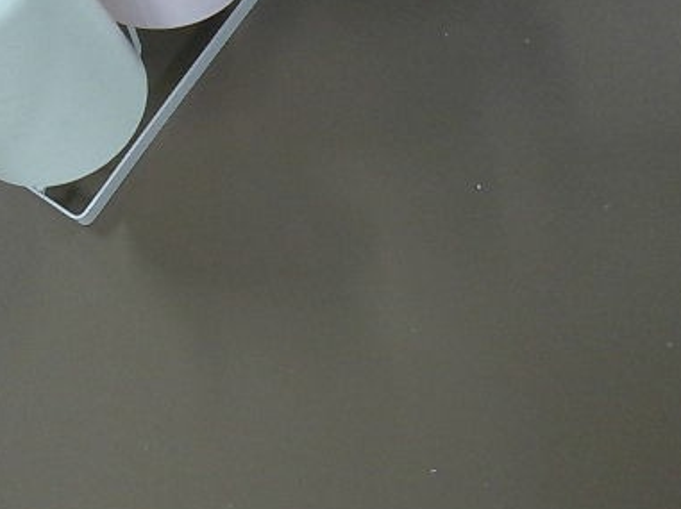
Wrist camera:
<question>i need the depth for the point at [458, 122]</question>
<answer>around 16.1 in</answer>
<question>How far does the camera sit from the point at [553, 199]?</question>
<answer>around 15.9 in</answer>
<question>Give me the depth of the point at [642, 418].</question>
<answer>around 15.2 in</answer>
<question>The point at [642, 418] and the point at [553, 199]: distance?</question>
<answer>around 4.3 in</answer>
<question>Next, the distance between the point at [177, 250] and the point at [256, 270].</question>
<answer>around 1.5 in</answer>
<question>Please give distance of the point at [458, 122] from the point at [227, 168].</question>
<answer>around 4.5 in</answer>
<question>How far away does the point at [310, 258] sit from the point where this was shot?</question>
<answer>around 15.6 in</answer>
